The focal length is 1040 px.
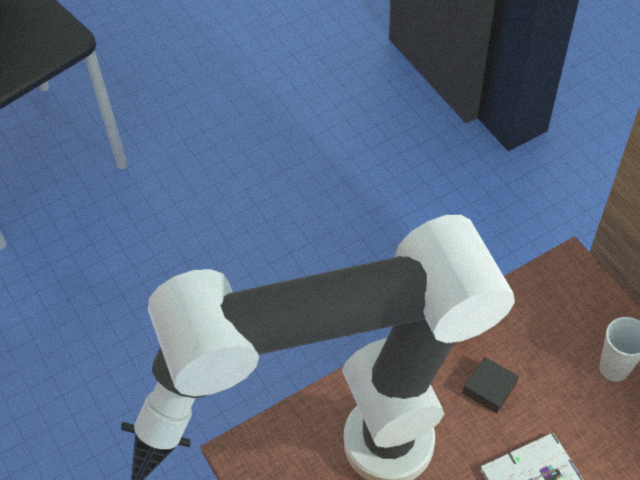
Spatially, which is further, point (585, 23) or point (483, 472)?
point (585, 23)

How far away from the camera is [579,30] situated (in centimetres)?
301.8

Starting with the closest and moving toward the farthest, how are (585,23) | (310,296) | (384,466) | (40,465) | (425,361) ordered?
(310,296) → (425,361) → (384,466) → (40,465) → (585,23)

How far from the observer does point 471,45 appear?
260.2 centimetres

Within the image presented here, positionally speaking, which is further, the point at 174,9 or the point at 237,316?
the point at 174,9

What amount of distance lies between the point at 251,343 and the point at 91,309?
1380 mm

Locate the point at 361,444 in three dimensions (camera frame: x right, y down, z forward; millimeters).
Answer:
(63, 310, 1572)

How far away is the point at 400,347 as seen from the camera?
133.0 cm

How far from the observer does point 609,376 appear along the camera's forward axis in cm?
165.0

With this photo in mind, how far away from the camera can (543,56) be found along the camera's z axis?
2.510 metres

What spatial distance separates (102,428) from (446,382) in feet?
3.281

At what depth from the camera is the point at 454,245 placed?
4.020ft

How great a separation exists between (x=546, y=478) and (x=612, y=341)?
24.9 centimetres

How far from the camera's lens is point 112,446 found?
2330 mm

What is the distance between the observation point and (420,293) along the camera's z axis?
122.2 centimetres

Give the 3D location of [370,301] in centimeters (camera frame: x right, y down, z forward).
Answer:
(6.0, 7.3, 122.4)

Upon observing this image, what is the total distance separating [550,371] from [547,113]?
1.212 meters
